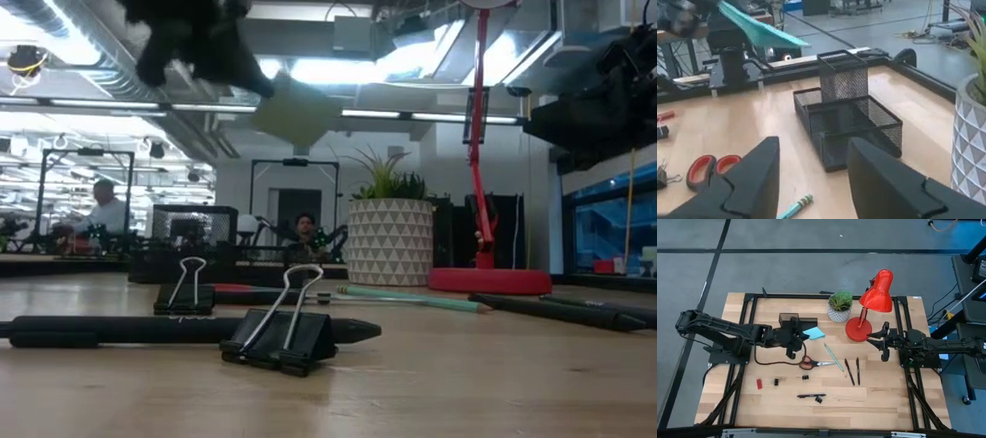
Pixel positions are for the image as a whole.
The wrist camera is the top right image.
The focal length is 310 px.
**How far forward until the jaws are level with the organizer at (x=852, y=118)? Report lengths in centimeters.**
Approximately 35.2 cm.

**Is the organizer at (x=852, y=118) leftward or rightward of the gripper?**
Right.

